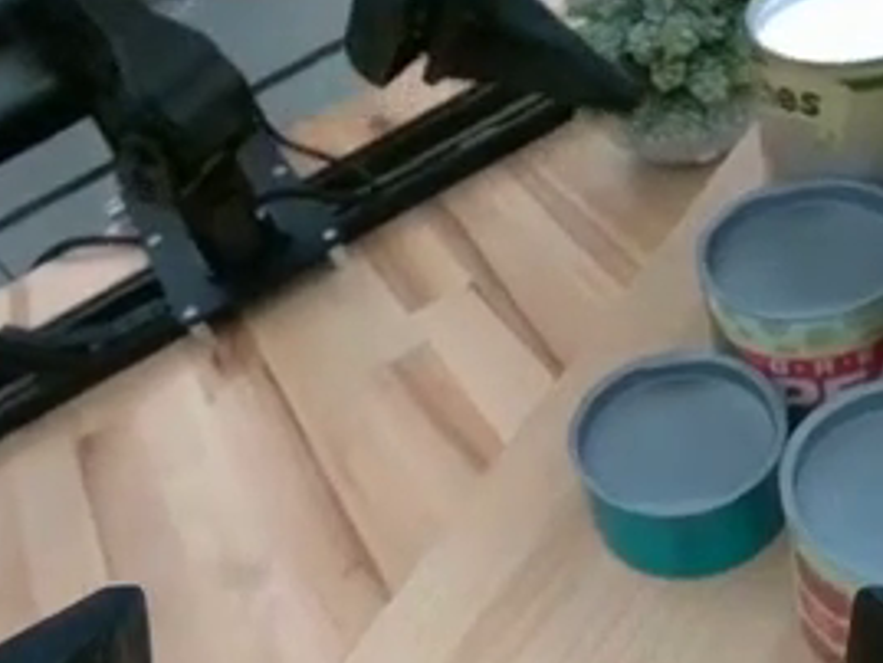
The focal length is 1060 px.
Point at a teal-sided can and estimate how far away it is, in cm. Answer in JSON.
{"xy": [681, 418], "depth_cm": 32.4}
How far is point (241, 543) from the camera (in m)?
0.595
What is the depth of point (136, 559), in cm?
61.4
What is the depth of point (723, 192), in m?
0.432
